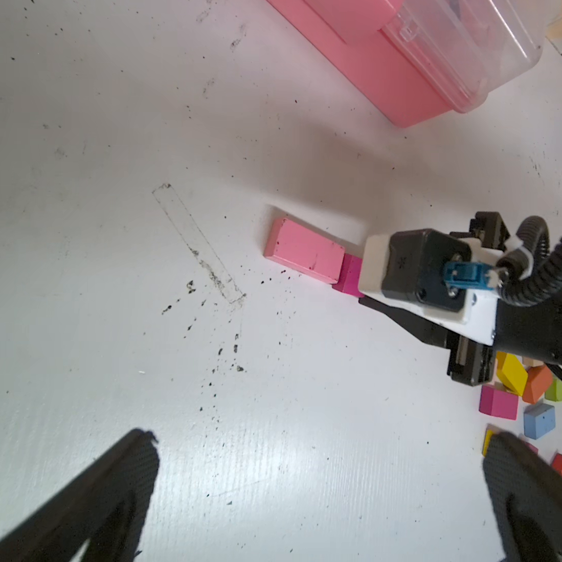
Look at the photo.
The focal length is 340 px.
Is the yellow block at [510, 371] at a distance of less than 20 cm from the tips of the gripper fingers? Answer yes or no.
No
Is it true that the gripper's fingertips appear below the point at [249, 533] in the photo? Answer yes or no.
No.
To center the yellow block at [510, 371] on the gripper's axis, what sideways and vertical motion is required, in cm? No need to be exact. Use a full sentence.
The gripper should go 23 cm to the right and 22 cm down.
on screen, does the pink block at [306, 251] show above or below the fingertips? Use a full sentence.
In the picture, the pink block at [306, 251] is above the fingertips.
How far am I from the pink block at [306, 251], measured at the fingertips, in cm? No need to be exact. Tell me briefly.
16 cm away.
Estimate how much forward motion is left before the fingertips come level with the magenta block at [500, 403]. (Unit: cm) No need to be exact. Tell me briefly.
The magenta block at [500, 403] is 22 cm ahead.
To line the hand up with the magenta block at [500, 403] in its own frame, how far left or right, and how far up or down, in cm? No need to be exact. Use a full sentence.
Move the gripper 20 cm to the right and 23 cm down.
